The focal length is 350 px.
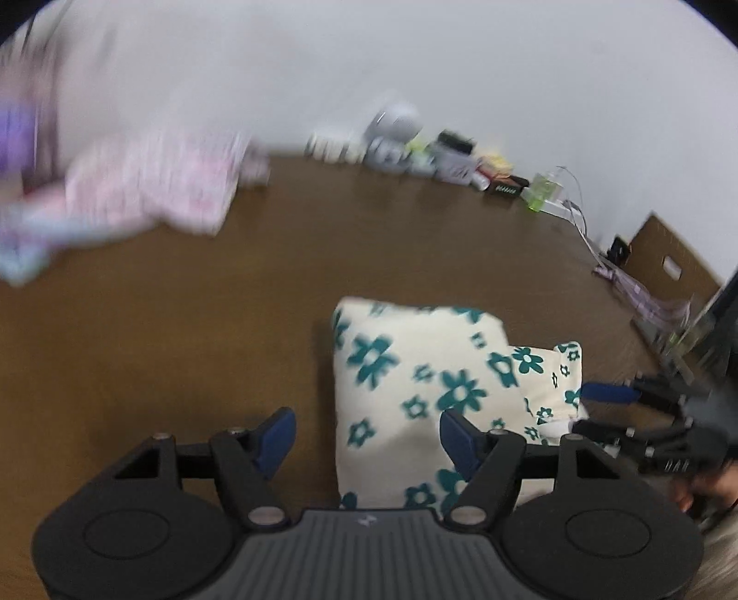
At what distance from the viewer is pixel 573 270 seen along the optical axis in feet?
1.77

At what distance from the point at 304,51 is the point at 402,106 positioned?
21.0 cm

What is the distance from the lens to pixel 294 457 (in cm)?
19.5

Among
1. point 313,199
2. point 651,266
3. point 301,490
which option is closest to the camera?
point 301,490

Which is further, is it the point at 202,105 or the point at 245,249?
the point at 202,105

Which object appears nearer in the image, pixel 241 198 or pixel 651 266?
pixel 241 198

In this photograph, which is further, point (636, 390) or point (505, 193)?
point (505, 193)

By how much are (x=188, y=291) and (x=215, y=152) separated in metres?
0.22

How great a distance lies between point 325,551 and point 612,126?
1299 mm

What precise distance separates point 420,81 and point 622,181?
3.395 ft

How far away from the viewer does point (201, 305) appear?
25.5 centimetres

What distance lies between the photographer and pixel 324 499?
0.597 feet

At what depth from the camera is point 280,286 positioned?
0.970ft

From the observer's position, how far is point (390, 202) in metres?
0.49

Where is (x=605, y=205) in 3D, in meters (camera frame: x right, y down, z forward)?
(0.941, -0.516, 1.063)

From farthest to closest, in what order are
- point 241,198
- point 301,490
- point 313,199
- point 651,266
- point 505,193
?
point 651,266 → point 505,193 → point 313,199 → point 241,198 → point 301,490

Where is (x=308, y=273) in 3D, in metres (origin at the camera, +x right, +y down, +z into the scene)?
(-0.058, -0.059, 0.319)

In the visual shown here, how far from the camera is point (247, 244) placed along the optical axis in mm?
324

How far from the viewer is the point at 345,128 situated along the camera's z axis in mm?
573

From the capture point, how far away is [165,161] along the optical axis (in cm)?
33.2

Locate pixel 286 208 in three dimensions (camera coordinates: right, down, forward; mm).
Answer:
(-102, -155, 395)

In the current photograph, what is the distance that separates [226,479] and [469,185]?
753mm

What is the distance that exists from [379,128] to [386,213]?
239 millimetres
